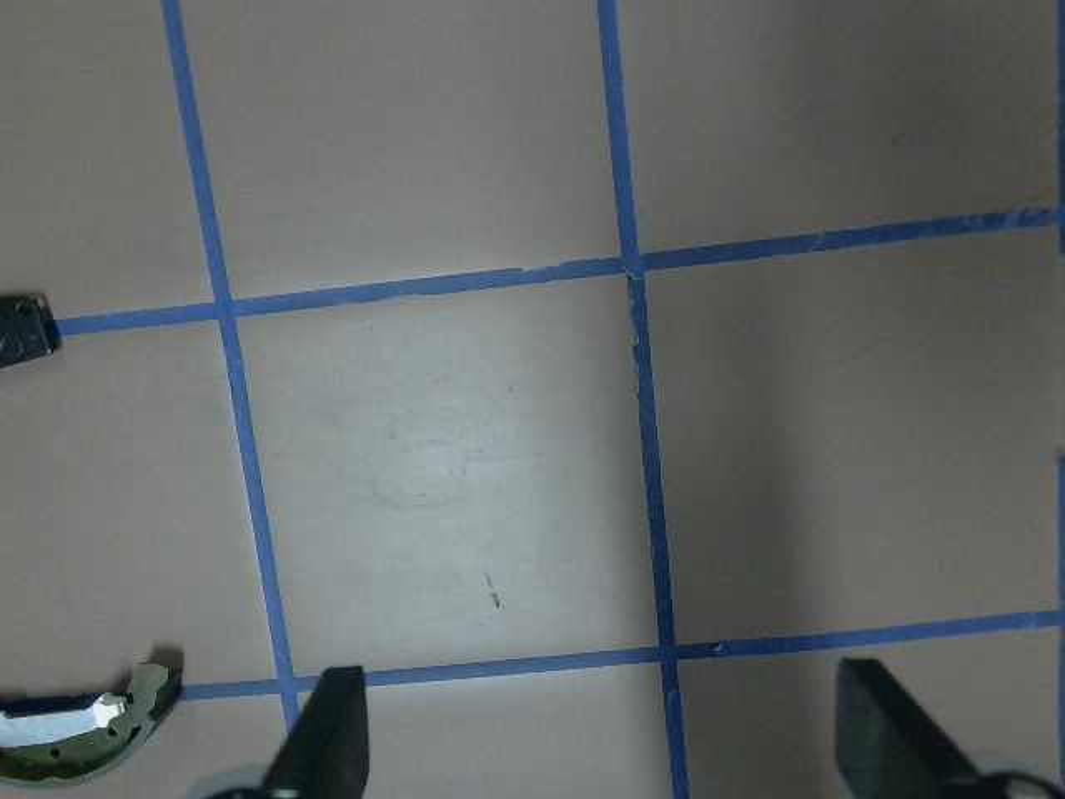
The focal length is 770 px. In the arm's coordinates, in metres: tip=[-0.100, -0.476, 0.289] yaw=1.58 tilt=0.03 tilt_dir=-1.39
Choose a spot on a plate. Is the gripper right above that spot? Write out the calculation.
Plate: at (25, 328)
Where the gripper would land: (578, 439)
Gap right in the image ≈ -0.321 m
Gap up in the image ≈ 0.074 m
Image right, in the arm's axes = (cos(yaw), sin(yaw)) = (cos(1.58), sin(1.58)) = (-0.009, 1.000)
Image up, in the arm's axes = (-sin(yaw), cos(yaw)) = (-1.000, -0.009)
Move = gap right × image right + gap up × image up = -0.321 × (-0.009, 1.000) + 0.074 × (-1.000, -0.009) = (-0.071, -0.322) m
Goal = tip + move = (-0.100, -0.476) + (-0.071, -0.322) = (-0.171, -0.798) m
Distance to move = √((-0.071)² + (-0.322)²) = 0.330 m
Lined up (within 0.02 m)? 0.330 ≥ 0.02, so no
